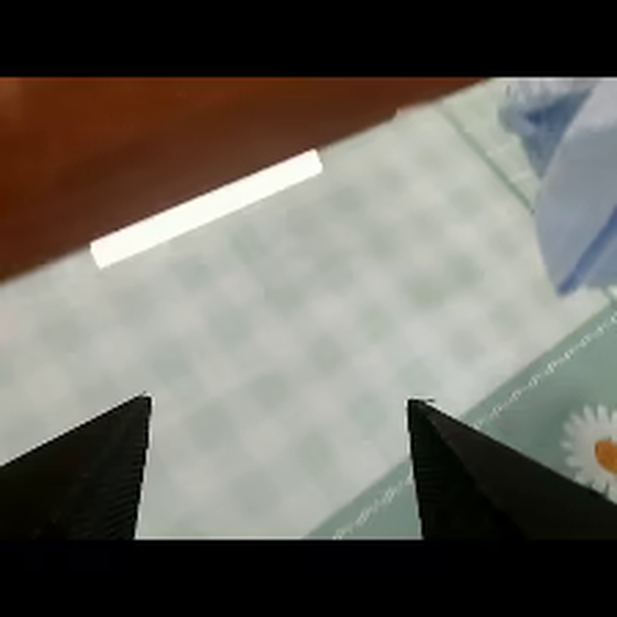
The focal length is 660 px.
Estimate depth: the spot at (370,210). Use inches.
33.7 in
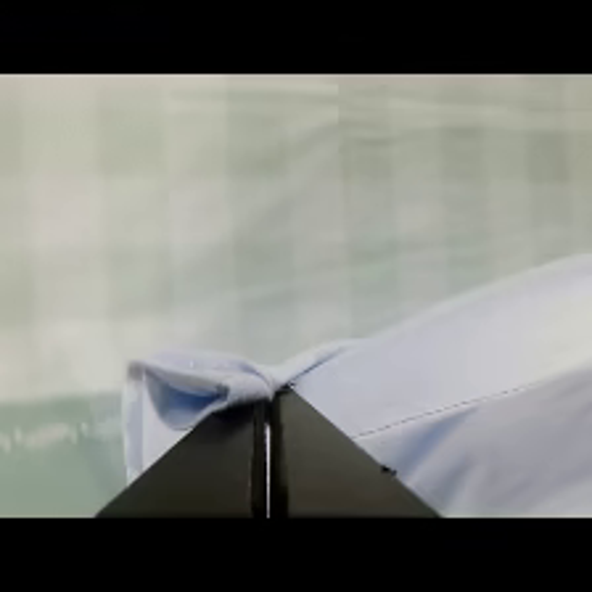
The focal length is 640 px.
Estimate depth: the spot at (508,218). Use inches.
18.6 in
